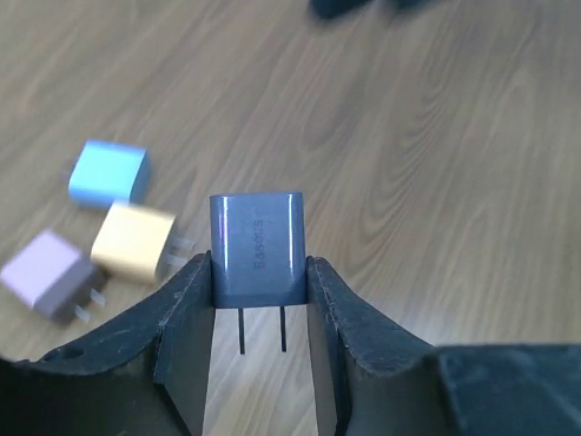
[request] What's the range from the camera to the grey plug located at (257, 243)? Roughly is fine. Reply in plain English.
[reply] 13 cm, roughly.
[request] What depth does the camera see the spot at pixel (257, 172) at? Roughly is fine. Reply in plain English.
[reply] Estimated at 35 cm.
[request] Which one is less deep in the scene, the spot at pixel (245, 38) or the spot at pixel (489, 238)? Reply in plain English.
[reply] Closer: the spot at pixel (489, 238)
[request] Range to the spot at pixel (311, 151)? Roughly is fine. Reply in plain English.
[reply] Looks like 37 cm.
